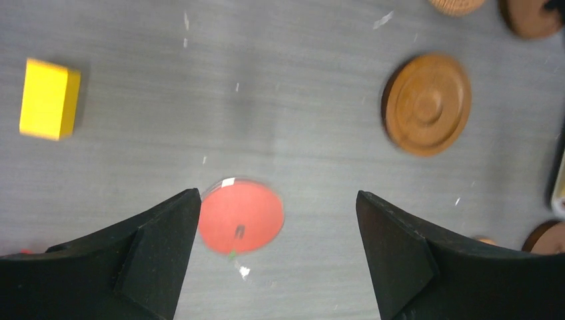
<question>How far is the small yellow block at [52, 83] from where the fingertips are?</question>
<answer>18.3 cm</answer>
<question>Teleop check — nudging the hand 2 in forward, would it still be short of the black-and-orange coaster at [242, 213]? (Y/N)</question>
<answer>Y</answer>
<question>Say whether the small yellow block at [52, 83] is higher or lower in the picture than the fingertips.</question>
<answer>higher</answer>
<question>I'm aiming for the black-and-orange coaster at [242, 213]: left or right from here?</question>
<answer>left</answer>
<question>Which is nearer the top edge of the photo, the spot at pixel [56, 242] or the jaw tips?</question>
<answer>the jaw tips</answer>
